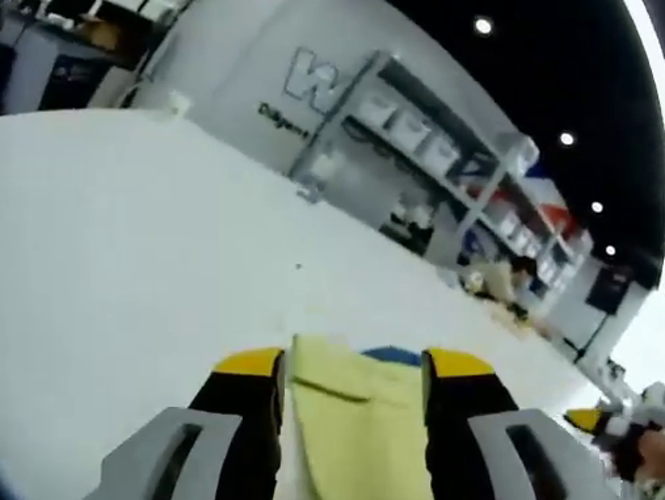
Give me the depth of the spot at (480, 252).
Somewhere near 334.4 centimetres.
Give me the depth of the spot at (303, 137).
Somewhere near 240.6 centimetres.
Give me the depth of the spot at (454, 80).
Somewhere near 235.8 centimetres.
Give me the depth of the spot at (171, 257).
Somewhere near 22.8 centimetres.
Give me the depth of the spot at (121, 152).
Somewhere near 31.0 centimetres.
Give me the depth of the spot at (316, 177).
Somewhere near 194.9 centimetres.
